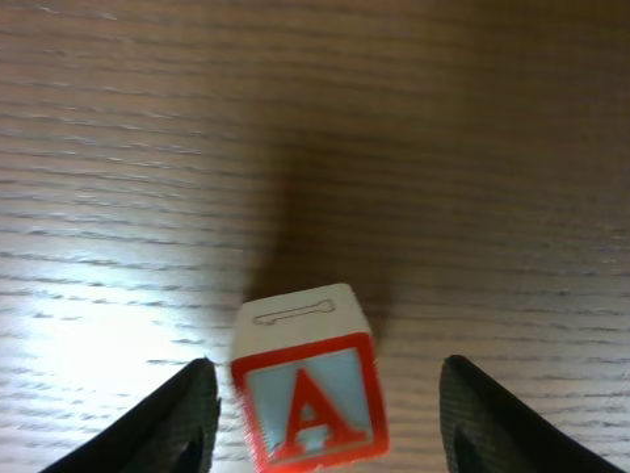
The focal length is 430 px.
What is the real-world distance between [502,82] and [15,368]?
0.479ft

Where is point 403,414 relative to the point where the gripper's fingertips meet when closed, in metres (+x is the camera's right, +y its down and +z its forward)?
(0.025, 0.018, 0.030)

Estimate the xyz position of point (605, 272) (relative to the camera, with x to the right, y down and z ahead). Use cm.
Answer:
(8.5, 1.0, 12.1)

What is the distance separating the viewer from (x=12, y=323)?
0.109 meters

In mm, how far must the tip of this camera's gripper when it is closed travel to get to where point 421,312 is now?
39

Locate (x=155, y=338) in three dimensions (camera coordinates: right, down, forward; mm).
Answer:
(-42, 27, 113)

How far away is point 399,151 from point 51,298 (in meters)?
0.096

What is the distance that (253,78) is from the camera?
0.102 metres

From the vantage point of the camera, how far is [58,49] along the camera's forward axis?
0.316 ft

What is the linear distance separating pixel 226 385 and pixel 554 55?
12.3 centimetres

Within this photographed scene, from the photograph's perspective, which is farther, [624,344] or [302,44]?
[624,344]

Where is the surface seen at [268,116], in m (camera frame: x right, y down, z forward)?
(-0.011, -0.029, 0.104)

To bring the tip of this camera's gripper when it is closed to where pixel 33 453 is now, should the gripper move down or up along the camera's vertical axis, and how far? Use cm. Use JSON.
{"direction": "down", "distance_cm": 2.5}

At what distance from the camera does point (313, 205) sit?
0.359 ft

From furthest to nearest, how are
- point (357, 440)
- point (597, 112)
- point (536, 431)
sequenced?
1. point (597, 112)
2. point (357, 440)
3. point (536, 431)

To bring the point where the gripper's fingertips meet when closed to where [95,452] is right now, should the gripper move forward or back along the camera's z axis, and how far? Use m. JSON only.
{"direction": "back", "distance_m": 0.035}

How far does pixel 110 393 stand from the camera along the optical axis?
0.378 ft

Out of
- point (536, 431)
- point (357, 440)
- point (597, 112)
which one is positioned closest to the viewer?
point (536, 431)

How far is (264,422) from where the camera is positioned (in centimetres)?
8.7

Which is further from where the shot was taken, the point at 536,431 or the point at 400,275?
the point at 400,275

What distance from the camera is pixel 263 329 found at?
9.6cm

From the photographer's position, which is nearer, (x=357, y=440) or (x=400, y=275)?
(x=357, y=440)

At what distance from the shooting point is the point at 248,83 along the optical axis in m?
0.102

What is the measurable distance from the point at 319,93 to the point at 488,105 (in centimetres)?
4.4

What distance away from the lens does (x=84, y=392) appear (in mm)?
115

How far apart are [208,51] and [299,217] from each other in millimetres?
45

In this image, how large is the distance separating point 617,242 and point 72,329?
0.497ft
